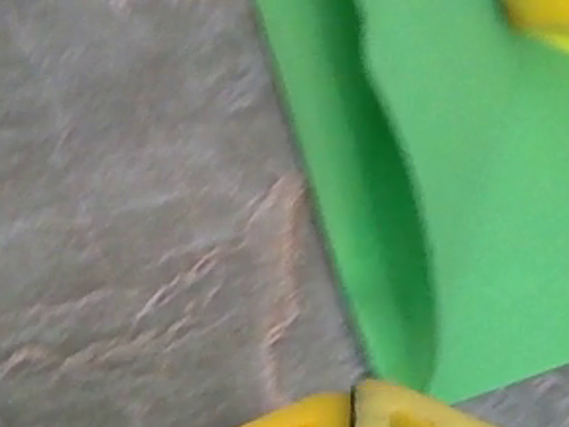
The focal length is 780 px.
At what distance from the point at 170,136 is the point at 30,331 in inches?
1.32

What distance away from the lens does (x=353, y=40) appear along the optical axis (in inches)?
5.35

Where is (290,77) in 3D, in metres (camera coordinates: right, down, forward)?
(0.001, -0.023, 0.128)

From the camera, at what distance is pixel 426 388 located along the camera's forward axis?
4.77 inches

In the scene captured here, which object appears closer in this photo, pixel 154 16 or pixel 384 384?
pixel 384 384

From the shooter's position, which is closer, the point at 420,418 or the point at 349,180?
the point at 420,418

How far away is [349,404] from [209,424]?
28mm

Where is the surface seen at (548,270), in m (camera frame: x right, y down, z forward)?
(0.048, 0.010, 0.139)

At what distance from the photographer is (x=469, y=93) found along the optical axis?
0.141m

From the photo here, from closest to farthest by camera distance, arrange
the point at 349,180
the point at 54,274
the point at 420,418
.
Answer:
1. the point at 420,418
2. the point at 54,274
3. the point at 349,180

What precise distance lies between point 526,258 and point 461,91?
33mm

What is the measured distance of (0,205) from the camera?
0.105m

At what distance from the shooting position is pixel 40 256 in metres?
0.105

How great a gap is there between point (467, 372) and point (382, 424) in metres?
0.049

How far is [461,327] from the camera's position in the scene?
0.128m

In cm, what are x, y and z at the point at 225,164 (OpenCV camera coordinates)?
(-0.9, -0.8, 12.0)

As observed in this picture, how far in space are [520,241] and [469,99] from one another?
2.8 cm

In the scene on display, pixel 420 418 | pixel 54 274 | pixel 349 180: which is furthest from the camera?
pixel 349 180

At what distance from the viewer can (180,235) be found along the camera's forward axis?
113 mm

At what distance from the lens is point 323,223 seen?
0.123 metres

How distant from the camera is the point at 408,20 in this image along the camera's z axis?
0.451ft

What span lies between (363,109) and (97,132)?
45mm

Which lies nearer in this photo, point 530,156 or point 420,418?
point 420,418
